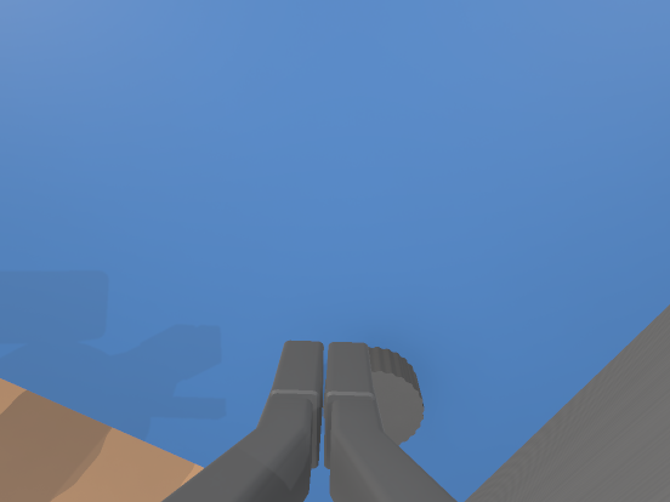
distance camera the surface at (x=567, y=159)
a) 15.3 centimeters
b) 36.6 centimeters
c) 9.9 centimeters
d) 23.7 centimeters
a) 15.3 centimeters
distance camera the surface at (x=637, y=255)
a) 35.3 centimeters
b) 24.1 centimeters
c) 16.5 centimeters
c) 16.5 centimeters
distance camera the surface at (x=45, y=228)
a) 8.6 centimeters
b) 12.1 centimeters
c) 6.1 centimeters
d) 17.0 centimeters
d) 17.0 centimeters
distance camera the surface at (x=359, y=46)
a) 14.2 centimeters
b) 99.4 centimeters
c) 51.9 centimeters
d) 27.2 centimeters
a) 14.2 centimeters
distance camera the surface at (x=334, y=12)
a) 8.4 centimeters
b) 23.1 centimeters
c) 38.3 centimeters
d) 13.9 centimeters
d) 13.9 centimeters
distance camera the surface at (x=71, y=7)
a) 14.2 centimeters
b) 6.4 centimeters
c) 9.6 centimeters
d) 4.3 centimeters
a) 14.2 centimeters
